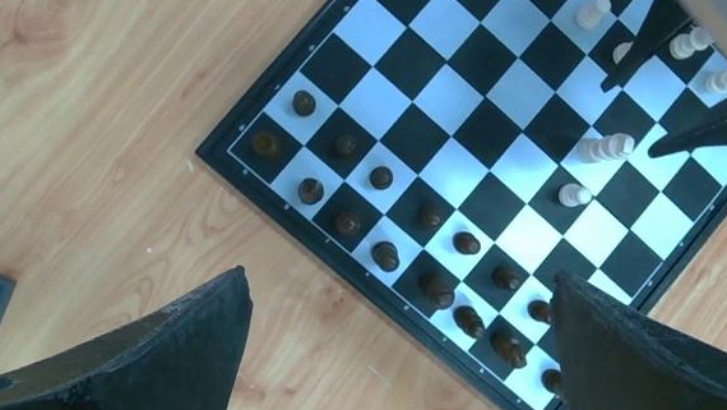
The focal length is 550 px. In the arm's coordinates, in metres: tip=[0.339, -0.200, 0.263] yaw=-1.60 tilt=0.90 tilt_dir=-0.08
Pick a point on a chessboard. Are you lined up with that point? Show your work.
Chessboard: at (397, 141)
Going straight down, the gripper lands at: (375, 246)
Error right in the picture ≈ 0.014 m
Error up in the picture ≈ 0.071 m
Picture right, in the arm's axes = (cos(yaw), sin(yaw)) = (cos(-1.60), sin(-1.60)) = (-0.029, -1.000)
Picture up, in the arm's axes = (-sin(yaw), cos(yaw)) = (1.000, -0.029)
Move = error right × picture right + error up × picture up = 0.014 × (-0.029, -1.000) + 0.071 × (1.000, -0.029) = (0.071, -0.016) m
Target = tip + move = (0.339, -0.200) + (0.071, -0.016) = (0.410, -0.216) m
Length of the move = √(0.071² + (-0.016)²) = 0.073 m
Lined up (within 0.02 m)? 0.073 ≥ 0.02, so no
